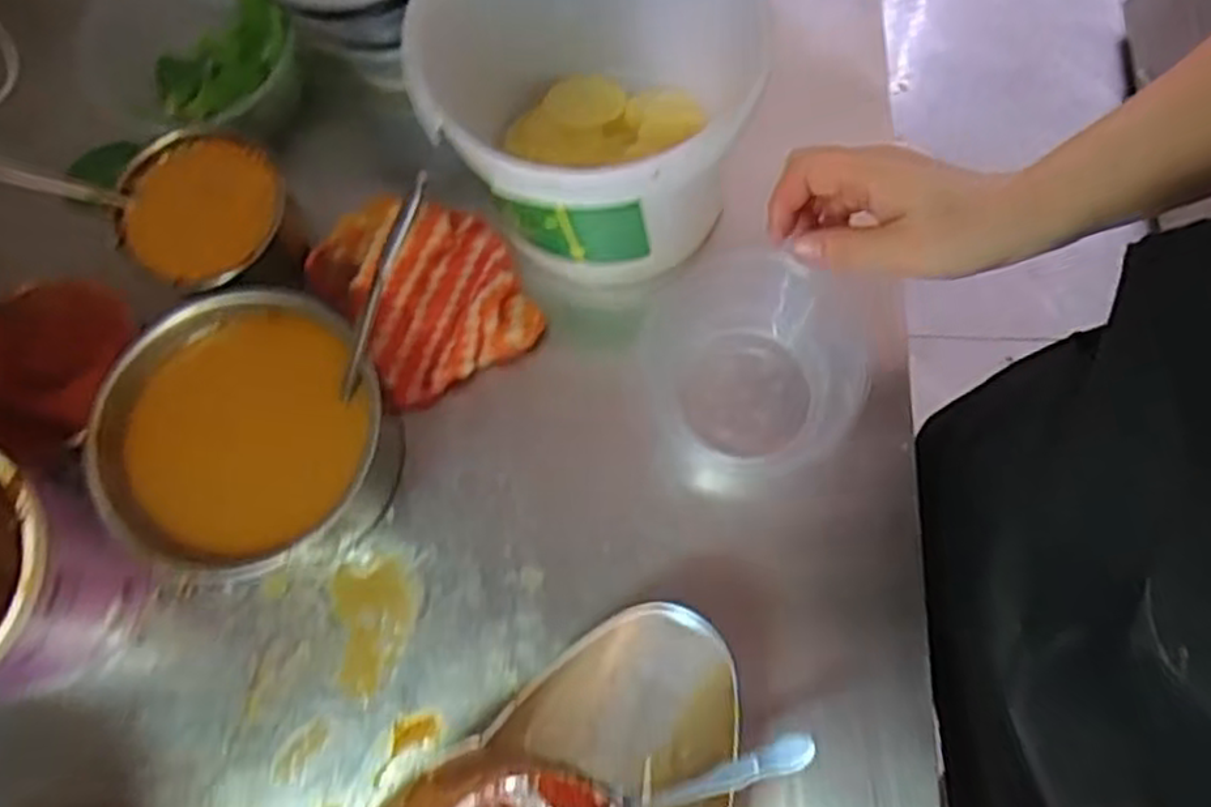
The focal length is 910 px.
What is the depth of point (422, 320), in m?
0.64
